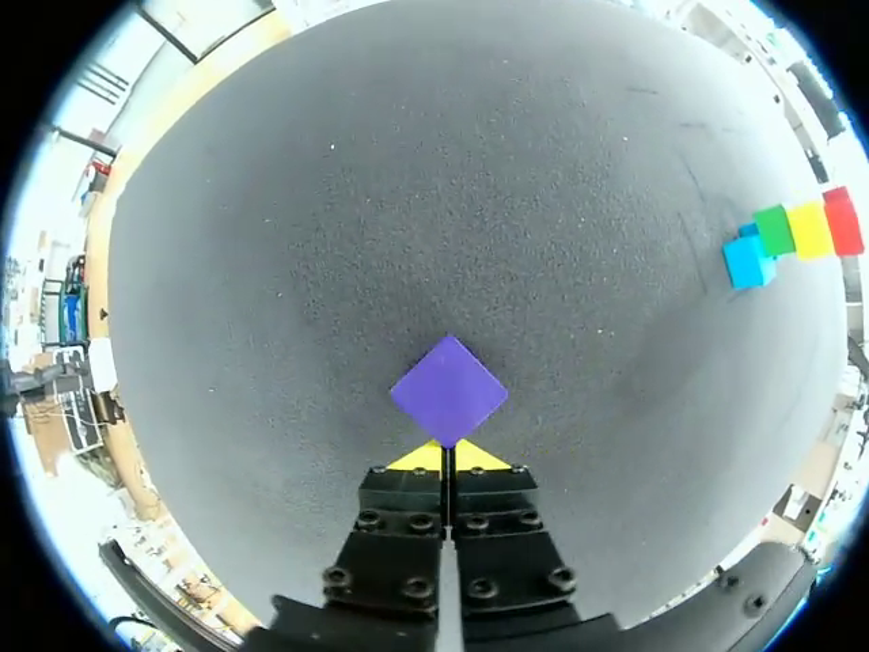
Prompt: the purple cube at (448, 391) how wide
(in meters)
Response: 0.031 m

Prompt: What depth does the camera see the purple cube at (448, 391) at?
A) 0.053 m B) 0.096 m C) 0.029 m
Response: B

